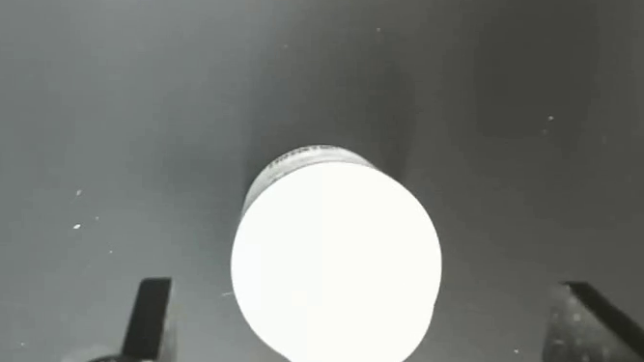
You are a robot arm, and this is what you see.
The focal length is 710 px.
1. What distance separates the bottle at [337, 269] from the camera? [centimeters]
17.4 cm.
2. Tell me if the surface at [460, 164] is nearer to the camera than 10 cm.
No.
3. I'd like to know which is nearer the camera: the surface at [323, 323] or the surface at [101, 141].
The surface at [323, 323].
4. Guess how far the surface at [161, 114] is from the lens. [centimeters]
25.4 cm.
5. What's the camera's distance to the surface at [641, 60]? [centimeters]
26.5 cm.
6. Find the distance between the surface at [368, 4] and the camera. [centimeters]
25.5 cm.
